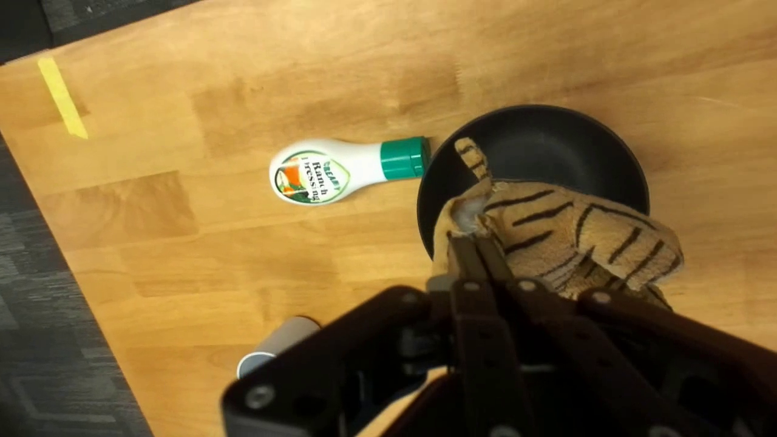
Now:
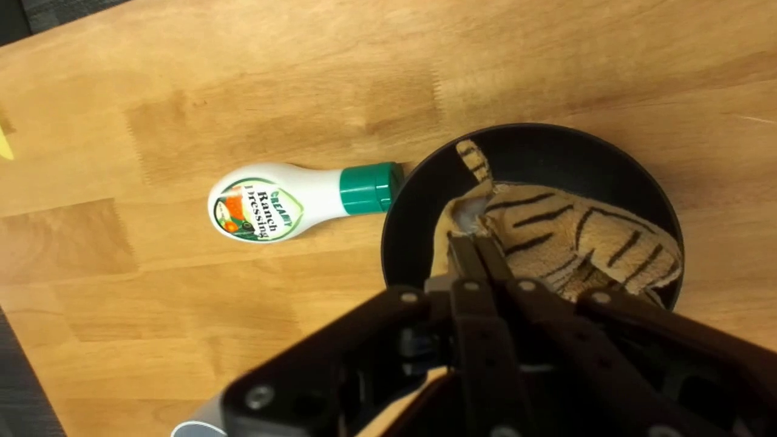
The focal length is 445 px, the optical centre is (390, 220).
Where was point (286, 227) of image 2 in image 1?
[335, 191]
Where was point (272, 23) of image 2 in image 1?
[321, 22]
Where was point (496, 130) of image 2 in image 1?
[506, 112]
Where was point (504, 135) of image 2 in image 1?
[515, 113]
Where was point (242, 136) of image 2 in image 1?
[293, 116]
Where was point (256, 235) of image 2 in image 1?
[309, 198]
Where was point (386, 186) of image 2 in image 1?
[419, 155]
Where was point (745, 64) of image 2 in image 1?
[700, 56]
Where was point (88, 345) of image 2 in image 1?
[150, 299]
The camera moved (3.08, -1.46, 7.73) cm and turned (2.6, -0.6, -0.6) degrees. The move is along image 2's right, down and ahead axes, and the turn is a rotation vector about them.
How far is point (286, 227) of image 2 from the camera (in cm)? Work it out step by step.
Match in image 1: (335, 191)
Lens distortion: small
With the camera's turn undone = (335, 191) rotated by (-2.6, 0.6, 0.6) degrees = (340, 211)
Parallax in x = 340 - 286 = 54 px
Pixels from centre = 340 - 390 = -50 px
Depth = (focal length × move right - pixels from centre × move ahead) / parallax = (445 × 3.08 - (-50) × 7.73) / 54 = (1370.6 - (-386.5)) / 54 = 1757.1 / 54 = 32.5 cm
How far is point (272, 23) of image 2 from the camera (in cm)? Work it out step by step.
Match in image 1: (321, 22)
Lens distortion: small
With the camera's turn undone = (321, 22) rotated by (-2.6, 0.6, 0.6) degrees = (329, 45)
Parallax in x = 329 - 272 = 57 px
Pixels from centre = 329 - 390 = -61 px
Depth = (focal length × move right - pixels from centre × move ahead) / parallax = (445 × 3.08 - (-61) × 7.73) / 57 = (1370.6 - (-471.53)) / 57 = 1842.13 / 57 = 32.3 cm
